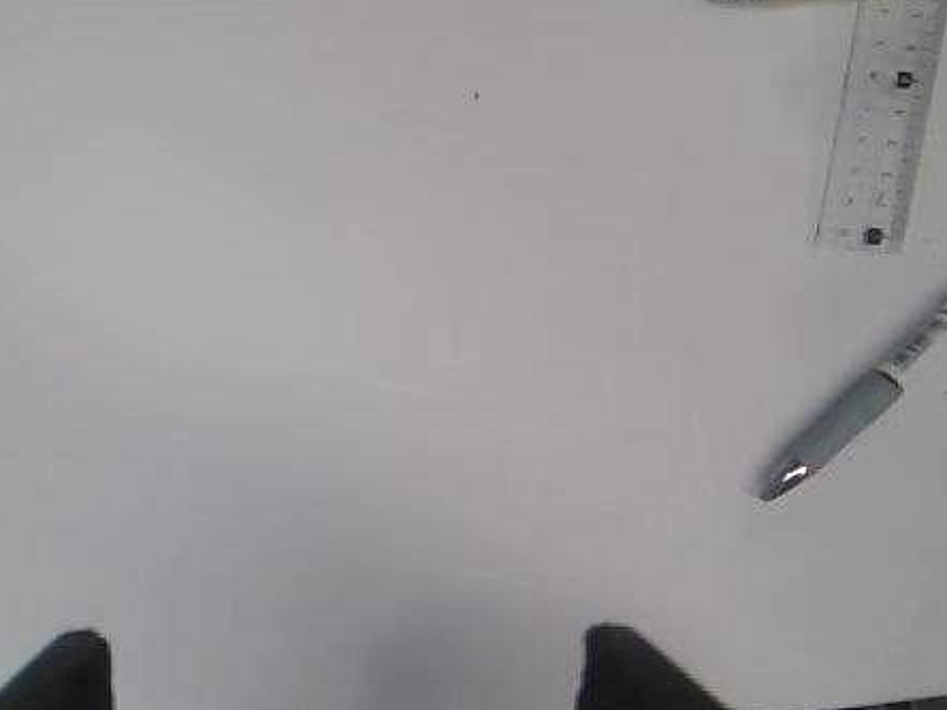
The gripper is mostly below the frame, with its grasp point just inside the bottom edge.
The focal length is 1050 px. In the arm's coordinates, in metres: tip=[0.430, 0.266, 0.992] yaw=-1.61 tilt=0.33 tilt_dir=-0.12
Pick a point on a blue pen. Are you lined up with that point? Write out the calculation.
Blue pen: pixel (892, 389)
Where the gripper would land: (315, 500)
Error right in the picture ≈ 0.188 m
Error up in the picture ≈ 0.039 m
Picture right, in the arm's axes = (cos(yaw), sin(yaw)) = (cos(-1.61), sin(-1.61)) = (-0.039, -0.999)
Picture up, in the arm's axes = (-sin(yaw), cos(yaw)) = (0.999, -0.039)
Move = error right × picture right + error up × picture up = 0.188 × (-0.039, -0.999) + 0.039 × (0.999, -0.039) = (0.032, -0.189) m
Target = tip + move = (0.430, 0.266) + (0.032, -0.189) = (0.462, 0.077) m
Distance to move = √(0.032² + (-0.189)²) = 0.192 m
Lined up (within 0.02 m)? 0.192 ≥ 0.02, so no
